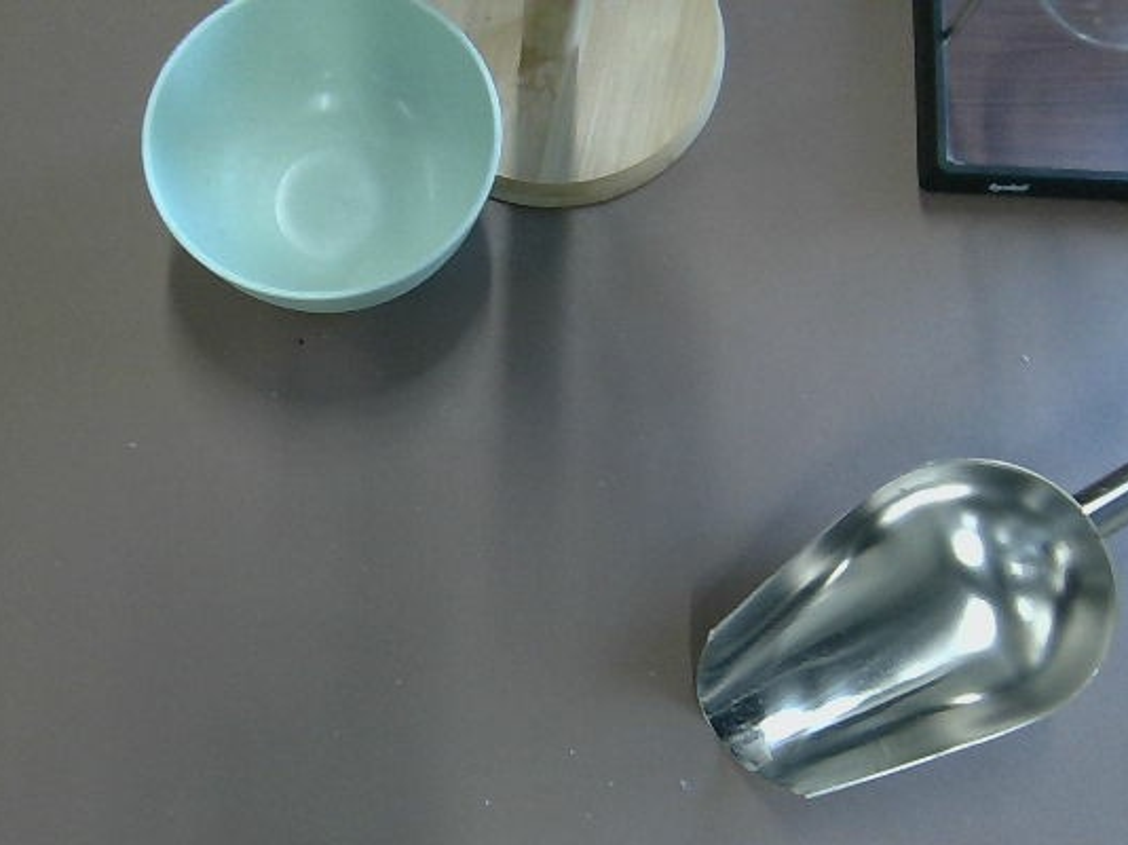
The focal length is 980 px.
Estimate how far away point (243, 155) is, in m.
0.405
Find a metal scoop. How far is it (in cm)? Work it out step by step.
Position in the image: (951, 611)
Edge pixels: (885, 487), (972, 743)
Apparent size = sqrt((972 - 885)^2 + (743 - 487)^2) = 270 px
Real size ≈ 9.6 cm
Distance from the camera = focal length * real size / apparent size = 980 * 9.6 / 270 = 34.8 cm
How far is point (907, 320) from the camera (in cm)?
41.1
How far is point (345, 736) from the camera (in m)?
0.380
